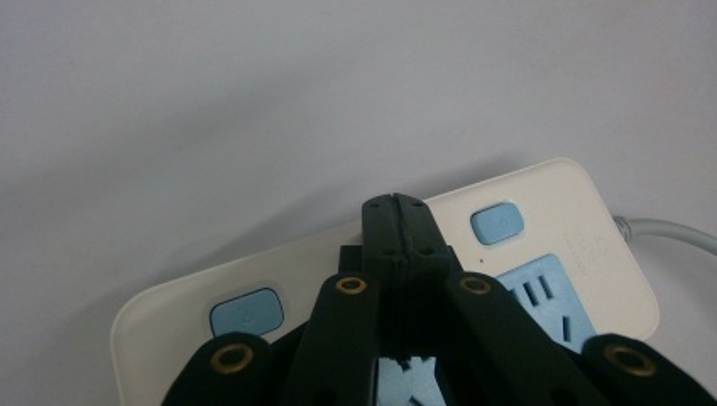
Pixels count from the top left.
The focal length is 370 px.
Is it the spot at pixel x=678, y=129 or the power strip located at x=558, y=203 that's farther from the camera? spot at pixel x=678, y=129
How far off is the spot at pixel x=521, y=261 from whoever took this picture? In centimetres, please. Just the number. 12.2
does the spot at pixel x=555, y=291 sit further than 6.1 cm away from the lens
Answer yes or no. yes
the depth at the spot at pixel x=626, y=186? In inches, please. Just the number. 7.3
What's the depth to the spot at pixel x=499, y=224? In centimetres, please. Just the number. 12.3
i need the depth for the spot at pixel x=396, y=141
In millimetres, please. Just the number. 161
